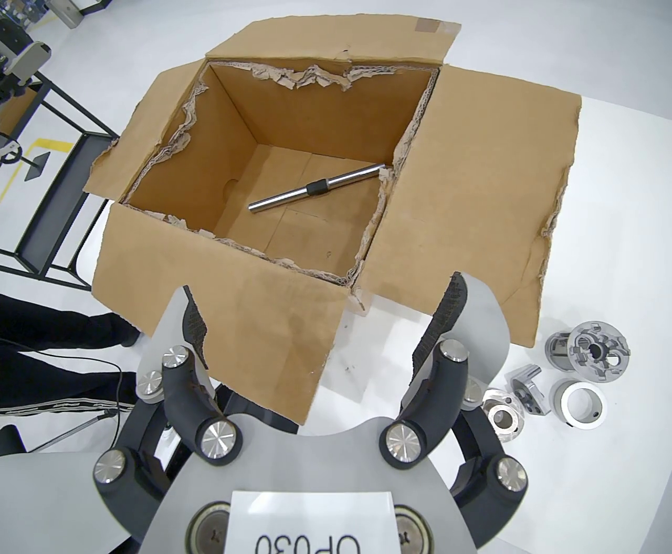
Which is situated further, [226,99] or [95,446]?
[95,446]

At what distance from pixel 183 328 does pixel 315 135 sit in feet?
1.212

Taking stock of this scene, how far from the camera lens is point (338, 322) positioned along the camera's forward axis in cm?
19.1

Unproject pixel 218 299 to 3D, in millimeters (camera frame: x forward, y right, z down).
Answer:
(228, -95, 28)

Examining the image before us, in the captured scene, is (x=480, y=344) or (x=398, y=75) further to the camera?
(x=398, y=75)

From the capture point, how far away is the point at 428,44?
9.25 inches

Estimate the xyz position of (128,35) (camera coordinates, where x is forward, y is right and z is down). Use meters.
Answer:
(2.278, -1.927, -2.351)

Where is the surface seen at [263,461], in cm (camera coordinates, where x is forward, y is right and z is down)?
(5.5, -1.3, 4.3)

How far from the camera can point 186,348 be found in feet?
0.274

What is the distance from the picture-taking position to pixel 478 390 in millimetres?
76

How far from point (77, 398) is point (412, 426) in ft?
3.935

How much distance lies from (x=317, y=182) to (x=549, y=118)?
286 millimetres

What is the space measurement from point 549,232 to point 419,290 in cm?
10.4

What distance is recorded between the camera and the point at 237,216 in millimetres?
434

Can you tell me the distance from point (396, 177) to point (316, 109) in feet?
0.639

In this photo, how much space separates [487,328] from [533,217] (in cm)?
14.6

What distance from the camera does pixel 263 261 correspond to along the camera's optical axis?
0.706 ft

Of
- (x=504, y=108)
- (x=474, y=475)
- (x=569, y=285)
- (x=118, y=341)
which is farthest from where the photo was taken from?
(x=118, y=341)

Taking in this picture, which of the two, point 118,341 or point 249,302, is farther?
point 118,341

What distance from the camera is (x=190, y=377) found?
75mm

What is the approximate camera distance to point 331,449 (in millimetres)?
57

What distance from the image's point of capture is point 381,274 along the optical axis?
18.8 centimetres

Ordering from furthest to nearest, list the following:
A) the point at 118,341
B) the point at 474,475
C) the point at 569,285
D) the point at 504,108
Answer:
the point at 118,341
the point at 569,285
the point at 504,108
the point at 474,475
